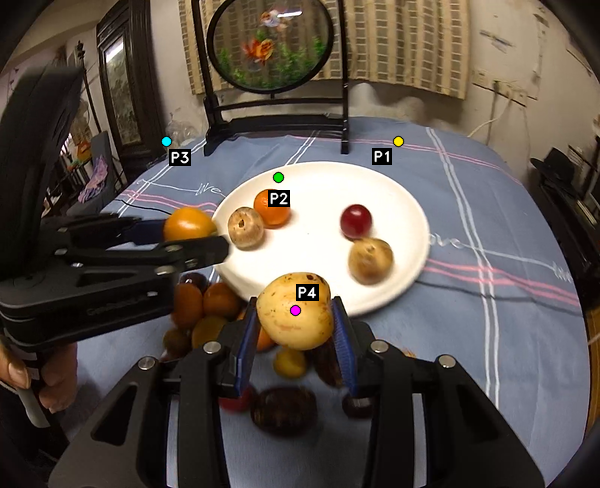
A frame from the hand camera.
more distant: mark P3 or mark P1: mark P3
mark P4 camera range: 9.1cm
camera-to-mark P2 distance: 33.8cm
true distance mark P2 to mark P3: 126.0cm
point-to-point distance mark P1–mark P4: 50.4cm
